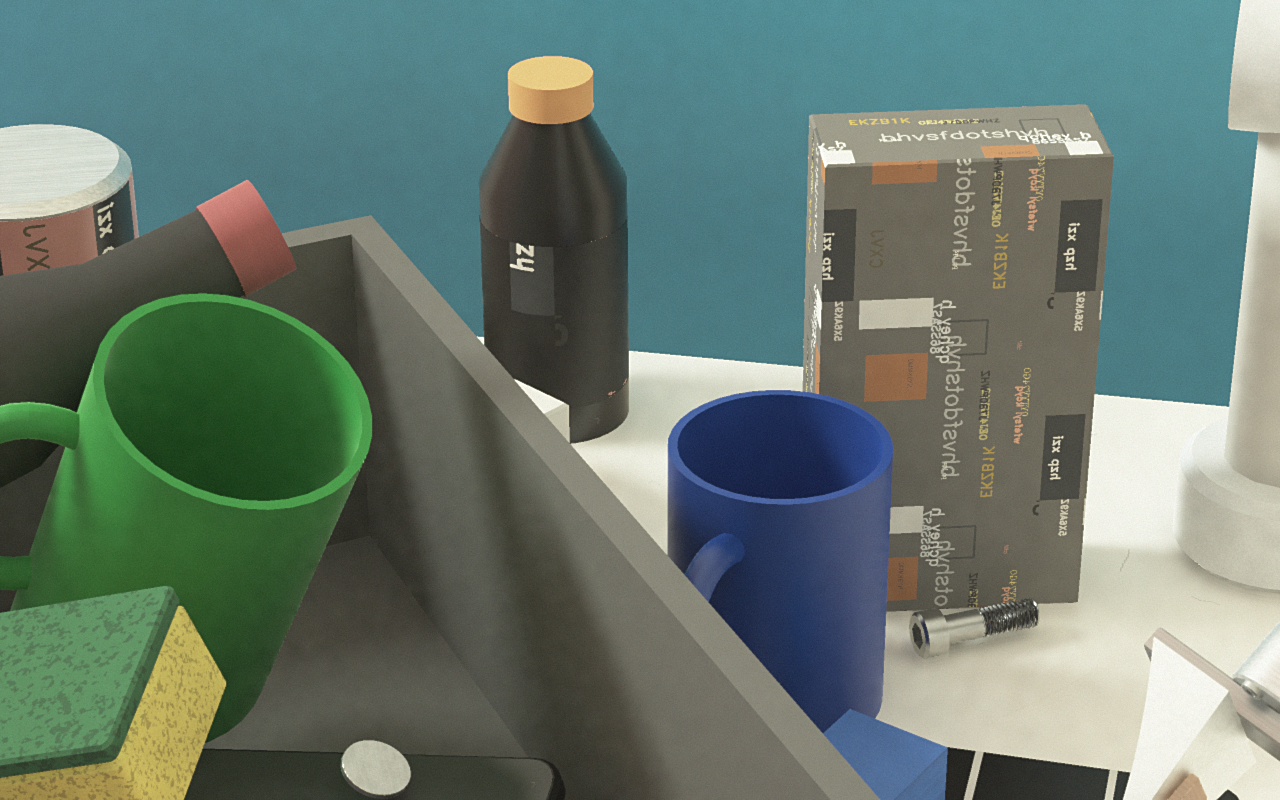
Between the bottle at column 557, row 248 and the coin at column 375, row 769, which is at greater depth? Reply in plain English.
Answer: Comparing the bottle at column 557, row 248 with the coin at column 375, row 769, the object at greater depth is the bottle.
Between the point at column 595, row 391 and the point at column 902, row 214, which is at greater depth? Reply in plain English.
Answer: Comparing the point at column 595, row 391 with the point at column 902, row 214, the object at greater depth is the point at column 595, row 391.
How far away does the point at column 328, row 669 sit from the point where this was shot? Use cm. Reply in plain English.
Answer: The point at column 328, row 669 sits 95.4cm from the camera.
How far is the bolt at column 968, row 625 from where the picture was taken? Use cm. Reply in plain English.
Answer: From where the picture was taken, the bolt at column 968, row 625 is about 96.1cm away.
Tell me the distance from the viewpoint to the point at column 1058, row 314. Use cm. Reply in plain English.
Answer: The distance from the camera to the point at column 1058, row 314 is 93.5cm.
